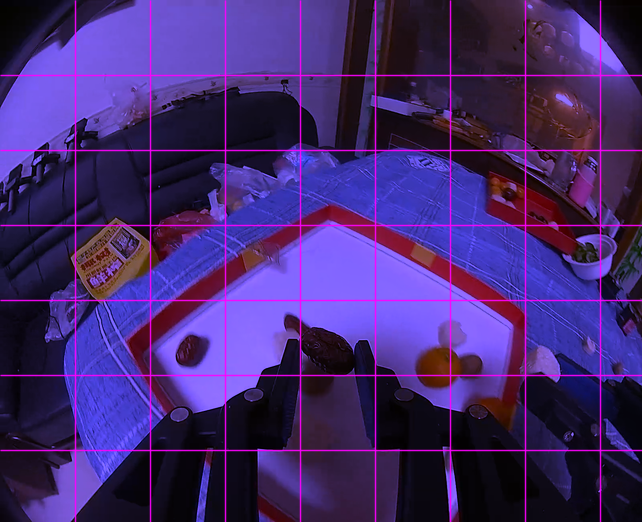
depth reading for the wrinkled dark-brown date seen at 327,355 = 11 centimetres
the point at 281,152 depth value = 103 centimetres
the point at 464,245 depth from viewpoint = 30 centimetres
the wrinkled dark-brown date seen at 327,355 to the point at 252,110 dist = 115 centimetres
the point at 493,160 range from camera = 63 centimetres
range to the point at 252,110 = 87 centimetres
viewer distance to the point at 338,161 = 92 centimetres
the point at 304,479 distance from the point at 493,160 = 97 centimetres
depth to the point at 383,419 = 7 centimetres
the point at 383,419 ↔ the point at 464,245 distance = 31 centimetres
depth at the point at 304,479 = 12 centimetres
